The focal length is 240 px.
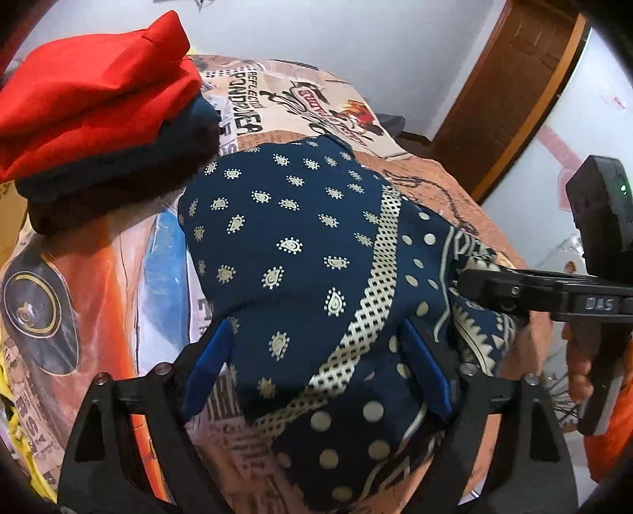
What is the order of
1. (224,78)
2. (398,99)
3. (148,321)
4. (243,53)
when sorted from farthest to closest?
(398,99) → (243,53) → (224,78) → (148,321)

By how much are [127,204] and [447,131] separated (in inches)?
88.86

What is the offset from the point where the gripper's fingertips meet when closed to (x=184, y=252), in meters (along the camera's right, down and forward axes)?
(-0.117, -0.037, 0.066)

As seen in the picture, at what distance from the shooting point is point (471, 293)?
0.121 m

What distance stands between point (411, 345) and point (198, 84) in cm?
28.5

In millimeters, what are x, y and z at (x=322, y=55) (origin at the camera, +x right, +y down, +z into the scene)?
(47, -1183, 1069)

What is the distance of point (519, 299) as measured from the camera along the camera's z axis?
0.285 ft

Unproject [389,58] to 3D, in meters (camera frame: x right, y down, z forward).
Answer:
(0.504, -1.326, 1.174)

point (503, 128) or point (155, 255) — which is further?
point (503, 128)

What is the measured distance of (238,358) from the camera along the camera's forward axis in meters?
0.102

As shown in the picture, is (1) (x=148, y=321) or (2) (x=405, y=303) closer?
(2) (x=405, y=303)

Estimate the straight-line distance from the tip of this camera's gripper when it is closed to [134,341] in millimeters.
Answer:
150

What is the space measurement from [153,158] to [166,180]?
0.046 m

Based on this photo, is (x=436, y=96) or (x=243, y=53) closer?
(x=243, y=53)

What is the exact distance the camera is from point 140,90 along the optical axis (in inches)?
5.06

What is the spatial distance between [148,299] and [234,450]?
5.41 inches

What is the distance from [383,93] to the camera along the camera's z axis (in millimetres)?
1429

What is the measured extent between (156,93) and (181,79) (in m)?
0.031

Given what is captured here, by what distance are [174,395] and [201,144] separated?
0.268 metres

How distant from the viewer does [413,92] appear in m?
1.473

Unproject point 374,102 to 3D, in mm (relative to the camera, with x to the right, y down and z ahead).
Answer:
(438, -1119, 1486)

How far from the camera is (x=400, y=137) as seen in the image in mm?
1873

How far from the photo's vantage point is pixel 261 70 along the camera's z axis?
1.672 ft

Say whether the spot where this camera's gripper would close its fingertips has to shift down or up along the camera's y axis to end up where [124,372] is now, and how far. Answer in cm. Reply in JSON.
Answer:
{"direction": "down", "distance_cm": 5.9}

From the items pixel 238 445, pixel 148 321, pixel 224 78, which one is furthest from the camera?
pixel 224 78

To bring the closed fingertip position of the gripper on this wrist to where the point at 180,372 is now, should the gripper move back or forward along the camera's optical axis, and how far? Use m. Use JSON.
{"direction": "back", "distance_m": 0.061}

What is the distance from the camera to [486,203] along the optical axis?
1.026m
